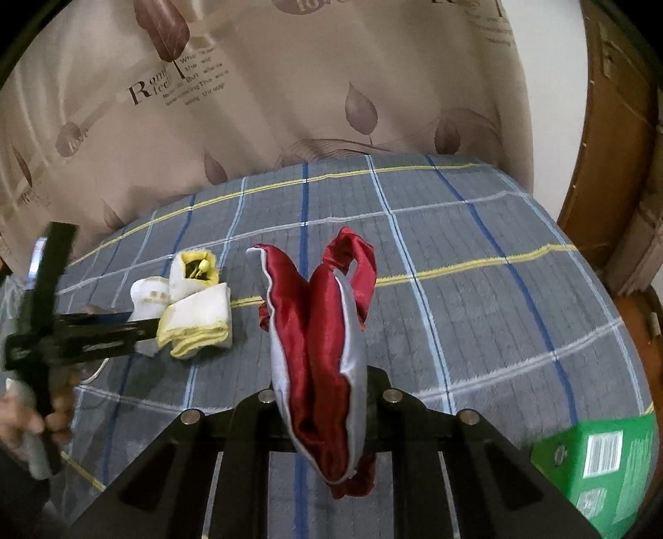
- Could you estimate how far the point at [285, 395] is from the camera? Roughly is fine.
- Roughly 70 mm.
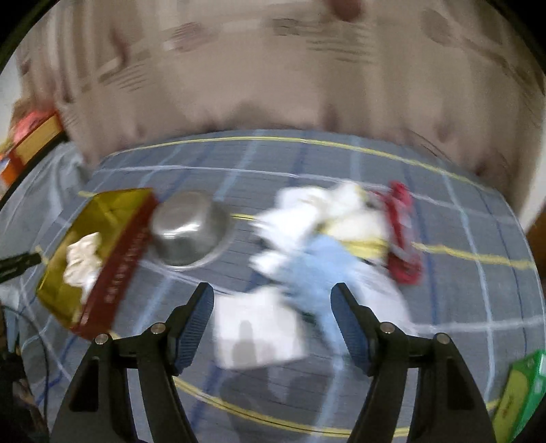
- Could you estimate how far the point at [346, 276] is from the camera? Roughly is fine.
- Roughly 146 mm.
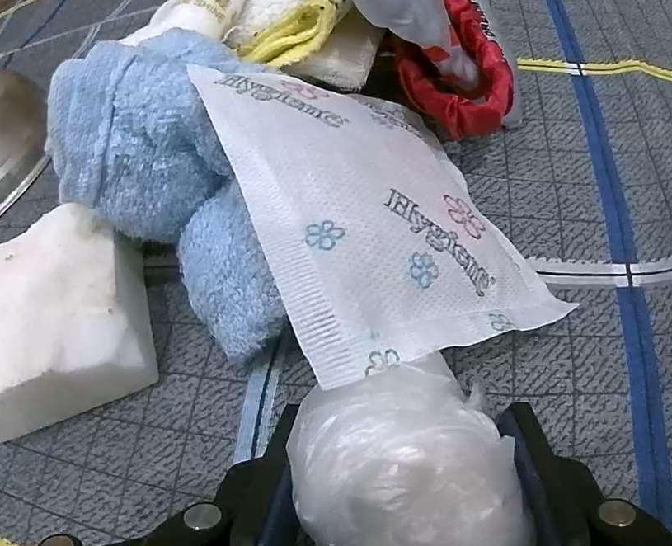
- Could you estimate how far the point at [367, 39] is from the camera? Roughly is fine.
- Roughly 150 mm.
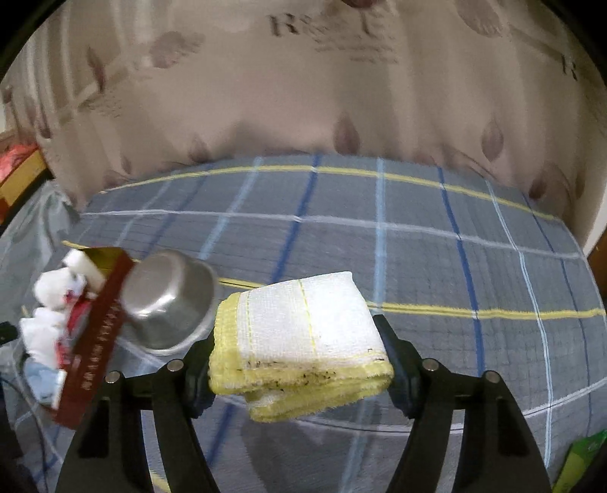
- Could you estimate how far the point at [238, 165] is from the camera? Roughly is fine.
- Roughly 393 mm.
